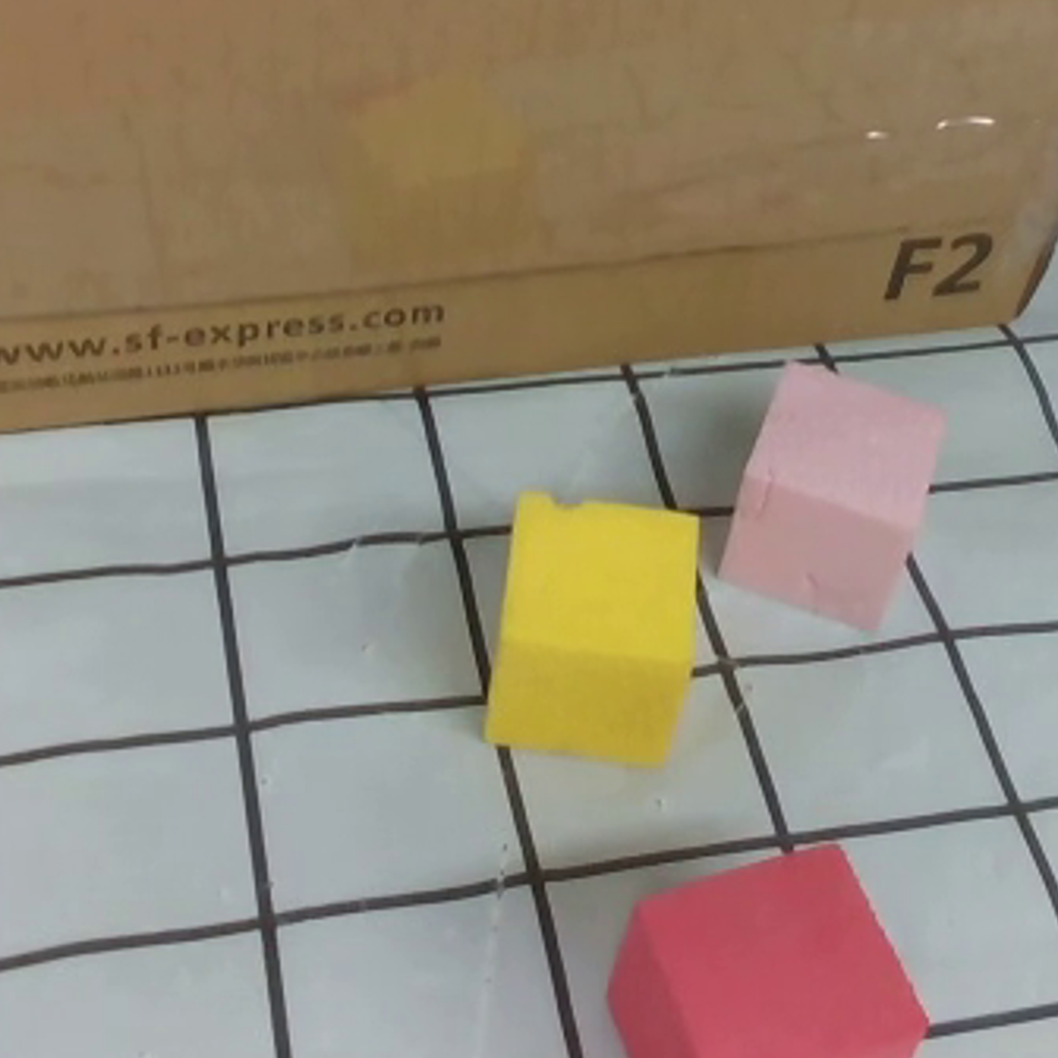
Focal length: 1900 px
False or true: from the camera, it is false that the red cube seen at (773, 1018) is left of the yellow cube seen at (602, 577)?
True

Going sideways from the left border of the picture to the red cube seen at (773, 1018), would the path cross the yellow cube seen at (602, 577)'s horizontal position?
Yes

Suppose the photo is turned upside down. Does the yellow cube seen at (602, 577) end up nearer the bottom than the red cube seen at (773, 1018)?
Yes

